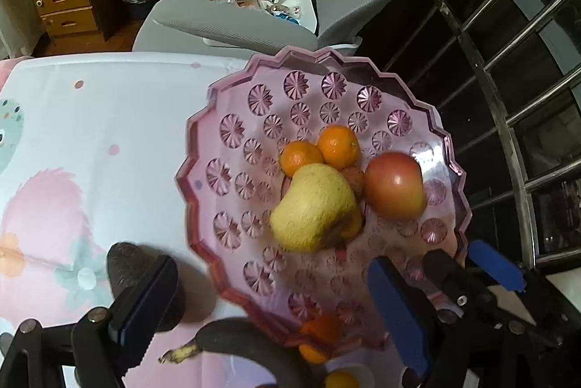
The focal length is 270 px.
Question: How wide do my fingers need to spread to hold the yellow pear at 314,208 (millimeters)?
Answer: 69 mm

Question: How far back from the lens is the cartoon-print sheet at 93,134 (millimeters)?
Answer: 244 mm

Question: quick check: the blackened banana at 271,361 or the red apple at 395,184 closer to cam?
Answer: The blackened banana

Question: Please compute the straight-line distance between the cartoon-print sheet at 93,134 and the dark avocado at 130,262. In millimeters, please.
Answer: 155 mm

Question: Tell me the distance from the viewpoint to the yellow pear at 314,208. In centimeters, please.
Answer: 19 cm

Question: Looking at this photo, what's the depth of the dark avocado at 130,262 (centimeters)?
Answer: 18 cm

